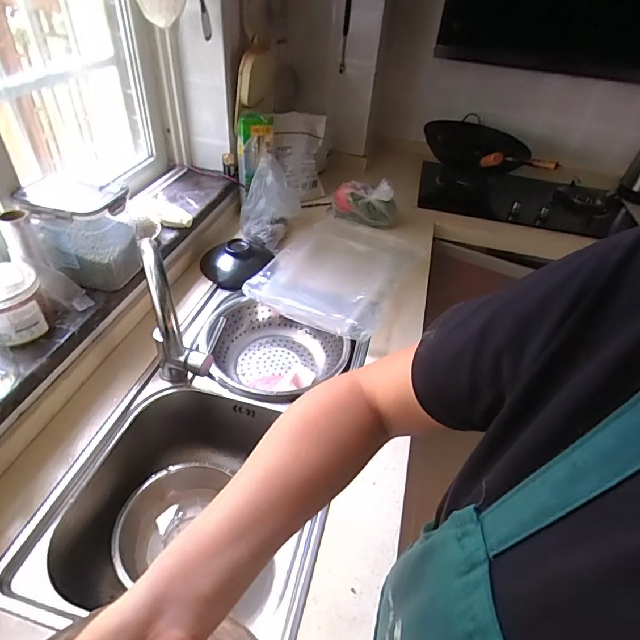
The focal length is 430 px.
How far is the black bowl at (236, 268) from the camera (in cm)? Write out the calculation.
Endpoints: (213, 283), (255, 243)
Real span ≈ 14.9 cm
Span in the image = √((255 - 213)² + (283 - 243)²) = 58 px
Distance = focal length · real span / span in the image = 430 · 14.9 / 58 = 110.5 cm
